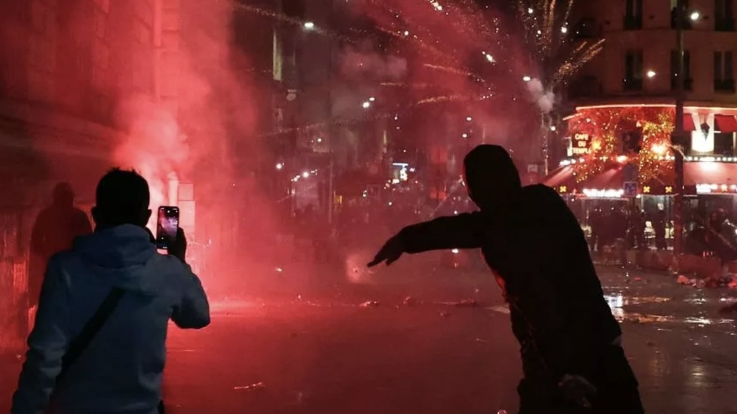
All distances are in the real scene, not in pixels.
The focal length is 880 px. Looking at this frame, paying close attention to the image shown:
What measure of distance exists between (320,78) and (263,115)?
744 inches

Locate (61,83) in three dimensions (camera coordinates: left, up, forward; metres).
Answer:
(4.13, 1.65, 11.84)

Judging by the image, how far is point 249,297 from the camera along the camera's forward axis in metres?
16.7

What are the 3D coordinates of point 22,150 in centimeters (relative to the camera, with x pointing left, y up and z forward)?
(397, 65, 1010)

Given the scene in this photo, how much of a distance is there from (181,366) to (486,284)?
1210cm

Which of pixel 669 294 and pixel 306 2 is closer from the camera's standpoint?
pixel 669 294

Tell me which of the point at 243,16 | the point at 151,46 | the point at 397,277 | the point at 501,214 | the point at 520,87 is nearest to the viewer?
the point at 501,214

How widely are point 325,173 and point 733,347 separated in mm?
39705

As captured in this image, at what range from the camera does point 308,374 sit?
8997 mm

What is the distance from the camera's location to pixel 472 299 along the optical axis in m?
16.9

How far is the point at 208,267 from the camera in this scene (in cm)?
2204

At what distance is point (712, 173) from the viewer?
3656 cm

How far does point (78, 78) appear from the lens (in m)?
12.6

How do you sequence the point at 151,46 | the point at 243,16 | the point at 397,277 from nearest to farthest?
the point at 151,46, the point at 397,277, the point at 243,16

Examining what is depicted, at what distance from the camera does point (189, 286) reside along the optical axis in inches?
125

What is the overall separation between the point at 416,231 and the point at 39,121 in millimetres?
8092

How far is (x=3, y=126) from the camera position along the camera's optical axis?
31.2ft

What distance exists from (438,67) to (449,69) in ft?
1.80

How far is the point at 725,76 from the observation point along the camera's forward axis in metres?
39.1

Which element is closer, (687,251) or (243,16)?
(687,251)

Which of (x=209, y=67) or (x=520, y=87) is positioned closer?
(x=209, y=67)

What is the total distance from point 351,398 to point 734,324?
8.59m

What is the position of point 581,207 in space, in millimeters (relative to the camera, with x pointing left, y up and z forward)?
(-9637, 0, 39890)
